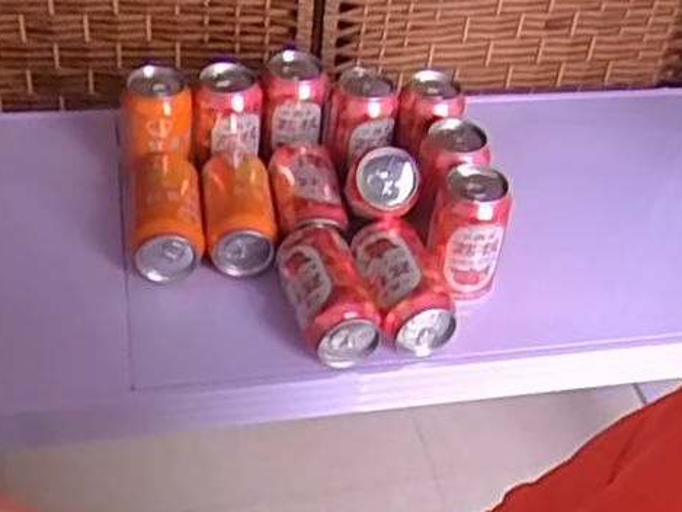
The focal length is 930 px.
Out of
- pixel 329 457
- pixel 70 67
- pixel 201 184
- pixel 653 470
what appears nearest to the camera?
pixel 653 470

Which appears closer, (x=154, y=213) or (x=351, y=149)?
(x=154, y=213)

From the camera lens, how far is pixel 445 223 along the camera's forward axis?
81.5 cm

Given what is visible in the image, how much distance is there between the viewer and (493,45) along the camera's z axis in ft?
3.803

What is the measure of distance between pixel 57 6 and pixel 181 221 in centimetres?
36.0

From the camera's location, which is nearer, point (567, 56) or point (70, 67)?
point (70, 67)

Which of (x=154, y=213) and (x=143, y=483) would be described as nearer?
(x=154, y=213)

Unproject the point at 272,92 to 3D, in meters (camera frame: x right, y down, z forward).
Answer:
(-0.067, -0.159, 0.903)

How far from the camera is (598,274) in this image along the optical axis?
47.71 inches

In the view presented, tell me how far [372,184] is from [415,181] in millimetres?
39

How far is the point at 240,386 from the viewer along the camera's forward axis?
0.761 meters

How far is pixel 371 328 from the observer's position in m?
0.760

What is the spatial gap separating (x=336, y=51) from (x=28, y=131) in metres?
0.368

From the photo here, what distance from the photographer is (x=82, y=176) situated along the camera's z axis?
0.942 metres

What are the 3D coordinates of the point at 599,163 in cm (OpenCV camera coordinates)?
(33.0, -11.8, 119.6)

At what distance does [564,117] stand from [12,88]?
26.30 inches

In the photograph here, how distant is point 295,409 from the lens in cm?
78.5

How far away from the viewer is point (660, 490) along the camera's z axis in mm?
251

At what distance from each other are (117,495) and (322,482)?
0.941ft

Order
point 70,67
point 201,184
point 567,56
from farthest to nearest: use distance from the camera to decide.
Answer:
point 567,56 → point 70,67 → point 201,184

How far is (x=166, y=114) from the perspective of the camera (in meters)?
0.858

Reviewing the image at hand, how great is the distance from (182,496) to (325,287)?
64.2cm

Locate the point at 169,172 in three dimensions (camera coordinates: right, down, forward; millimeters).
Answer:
(-162, -79, 877)
